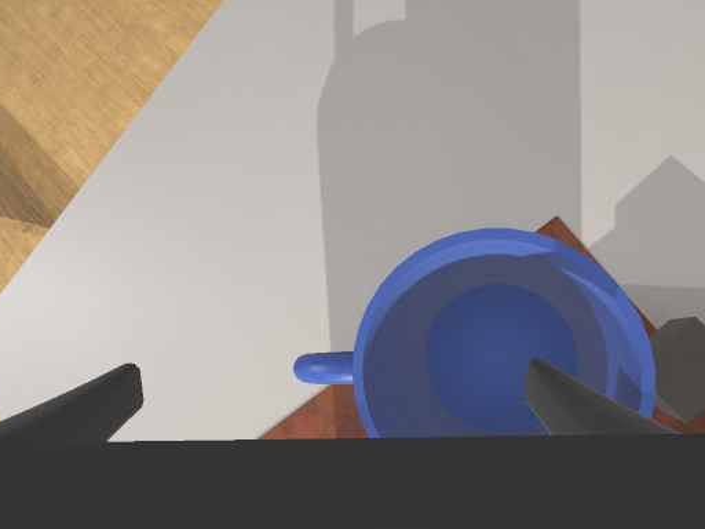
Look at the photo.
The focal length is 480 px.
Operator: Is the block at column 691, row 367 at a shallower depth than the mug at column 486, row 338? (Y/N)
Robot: Y
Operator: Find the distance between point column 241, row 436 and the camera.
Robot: 26.5 cm
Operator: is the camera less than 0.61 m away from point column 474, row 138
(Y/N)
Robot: Y
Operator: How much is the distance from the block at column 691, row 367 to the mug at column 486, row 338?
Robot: 8.3 cm
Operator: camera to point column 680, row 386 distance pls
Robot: 17.8 cm
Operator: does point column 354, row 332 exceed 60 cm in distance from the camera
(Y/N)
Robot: N
